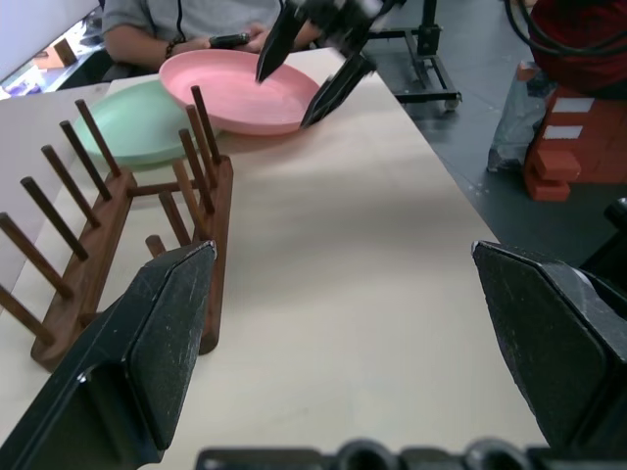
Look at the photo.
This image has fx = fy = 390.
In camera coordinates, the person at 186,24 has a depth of 91.0 cm.
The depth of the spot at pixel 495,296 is 9.3 cm.
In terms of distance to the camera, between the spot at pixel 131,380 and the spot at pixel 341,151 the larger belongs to the spot at pixel 341,151.
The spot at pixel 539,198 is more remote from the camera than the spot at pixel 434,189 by 89.5 cm.
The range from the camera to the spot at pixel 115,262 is 32.8 cm.
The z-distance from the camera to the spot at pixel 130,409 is 6.4 cm.
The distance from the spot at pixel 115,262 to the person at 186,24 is 79.5 cm.
